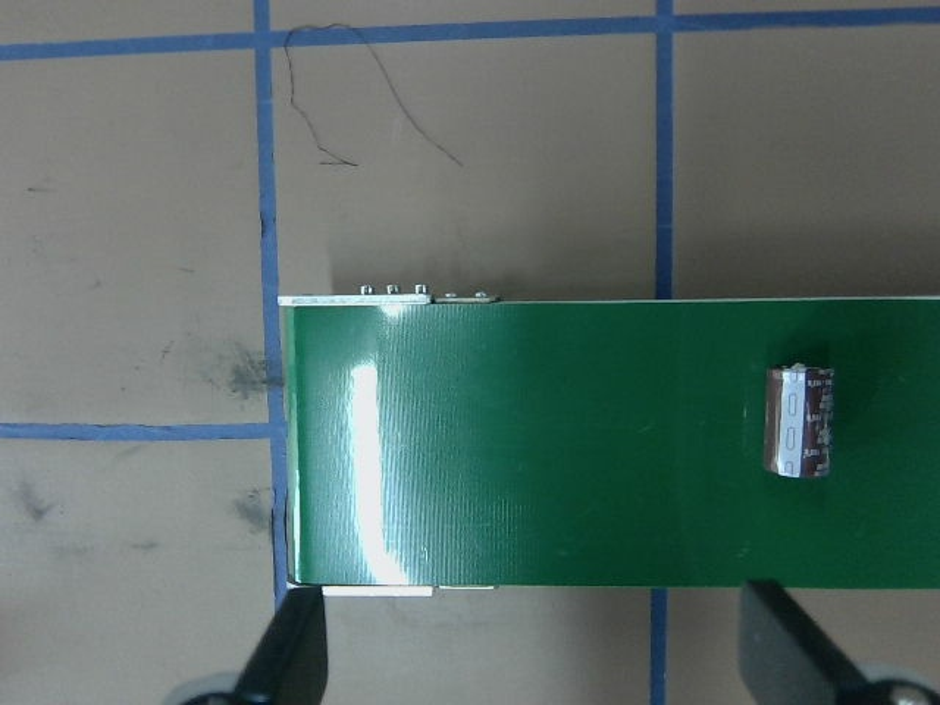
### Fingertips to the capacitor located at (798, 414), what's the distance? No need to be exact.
around 23 centimeters

